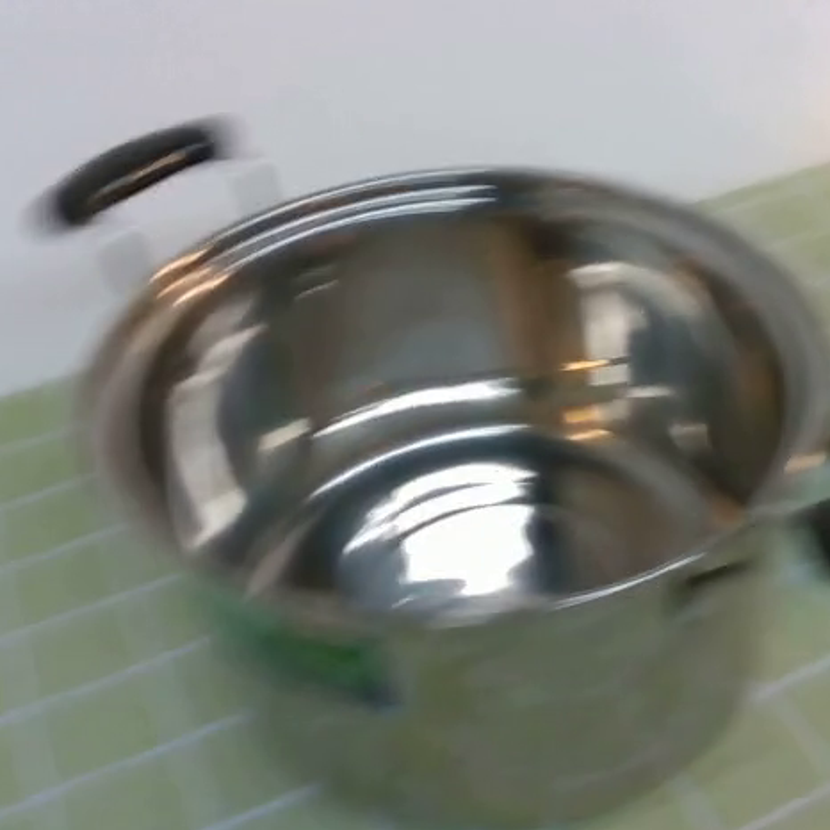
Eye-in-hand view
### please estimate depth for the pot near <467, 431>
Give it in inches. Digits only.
18.9

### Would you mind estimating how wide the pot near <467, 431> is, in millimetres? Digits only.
233

